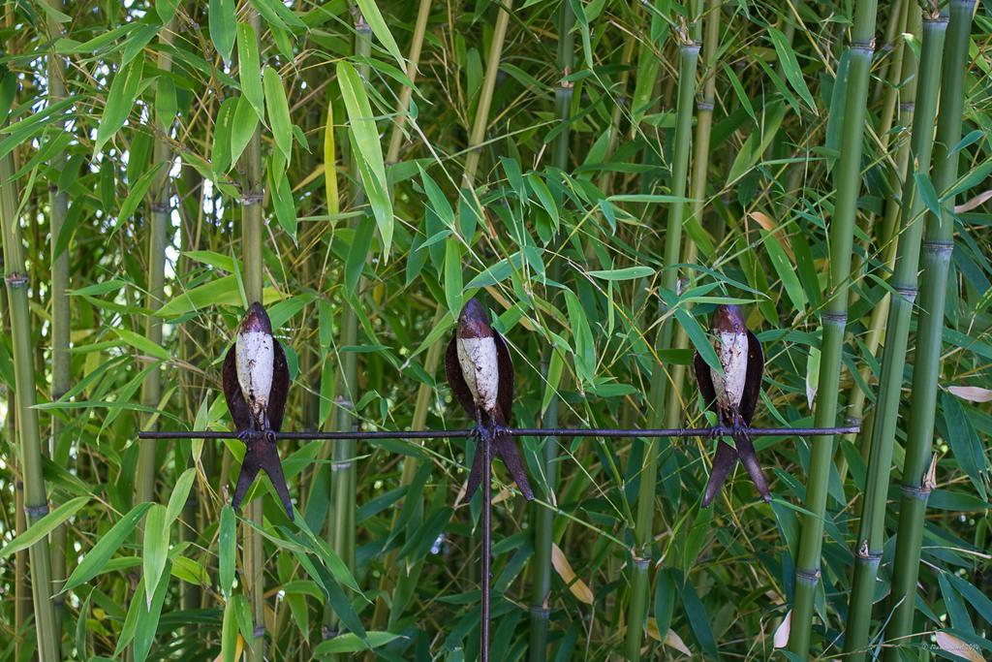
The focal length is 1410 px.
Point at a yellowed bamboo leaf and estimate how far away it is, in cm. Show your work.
Location: (330, 164)
Edges: (328, 101), (332, 215)
Span in pixels = sqrt((332 - 328)**2 + (215 - 101)**2) = 114 px
Real span ~ 11.2 cm
Depth = focal length * real span / span in pixels = 1410 * 11.2 / 114 = 138.5 cm
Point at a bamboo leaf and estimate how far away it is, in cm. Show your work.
Location: (367, 149)
Edges: (345, 61), (387, 258)
Span in pixels = sqrt((387 - 345)**2 + (258 - 61)**2) = 201 px
Real span ~ 16.7 cm
Depth = focal length * real span / span in pixels = 1410 * 16.7 / 201 = 117.1 cm
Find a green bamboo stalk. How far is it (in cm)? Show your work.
Location: (348, 381)
Edges: (333, 634), (363, 18)
Span in pixels = sqrt((363 - 333)**2 + (634 - 18)**2) = 617 px
Real span ~ 65.1 cm
Depth = focal length * real span / span in pixels = 1410 * 65.1 / 617 = 148.8 cm
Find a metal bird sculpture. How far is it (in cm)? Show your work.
Location: (257, 401)
Edges: (253, 303), (291, 519)
Span in pixels = sqrt((291 - 253)**2 + (519 - 303)**2) = 219 px
Real span ~ 15.9 cm
Depth = focal length * real span / span in pixels = 1410 * 15.9 / 219 = 102.4 cm
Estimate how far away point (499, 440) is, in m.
1.048
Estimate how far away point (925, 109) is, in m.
1.325
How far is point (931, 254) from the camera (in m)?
1.360
